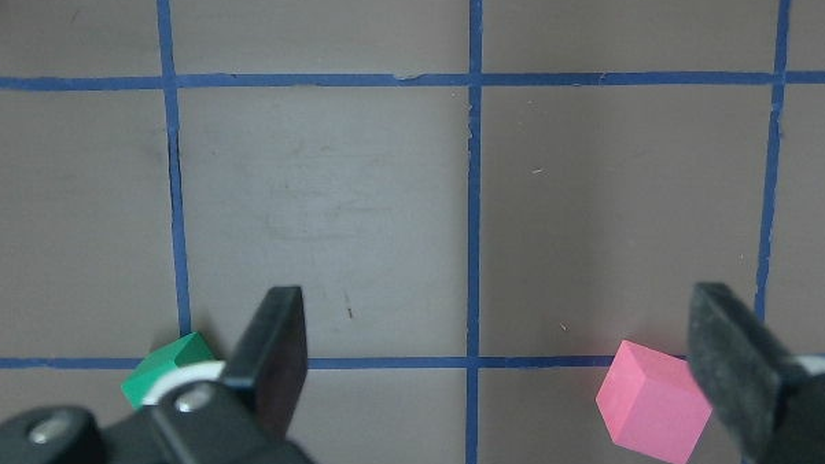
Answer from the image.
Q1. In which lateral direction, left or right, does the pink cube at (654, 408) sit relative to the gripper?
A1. Right

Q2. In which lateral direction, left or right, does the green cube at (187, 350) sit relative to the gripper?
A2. Left

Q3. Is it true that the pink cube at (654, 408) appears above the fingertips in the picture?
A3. No

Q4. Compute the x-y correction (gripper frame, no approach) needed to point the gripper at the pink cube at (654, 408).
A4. 13.3 cm to the right; 22.0 cm down

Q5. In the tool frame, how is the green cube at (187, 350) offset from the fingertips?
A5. 22.6 cm to the left; 19.4 cm down; 30.8 cm forward

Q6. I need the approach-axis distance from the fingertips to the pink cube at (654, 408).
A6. 27.9 cm

